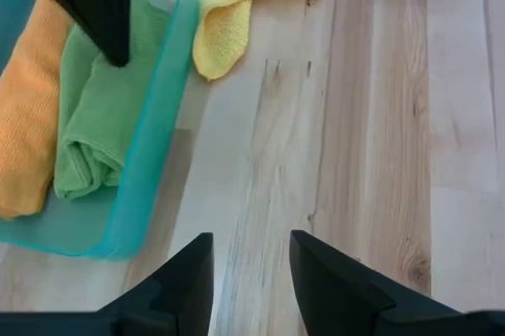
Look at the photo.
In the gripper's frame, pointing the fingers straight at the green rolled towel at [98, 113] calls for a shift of 93 millimetres to the left and 26 millimetres up.
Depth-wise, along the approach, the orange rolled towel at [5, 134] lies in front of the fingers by 152 millimetres.
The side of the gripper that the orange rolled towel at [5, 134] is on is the left.
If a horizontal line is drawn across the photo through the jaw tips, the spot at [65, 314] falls below it.
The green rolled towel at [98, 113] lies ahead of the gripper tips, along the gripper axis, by 134 millimetres.
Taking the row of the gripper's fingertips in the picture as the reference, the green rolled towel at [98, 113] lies above it.
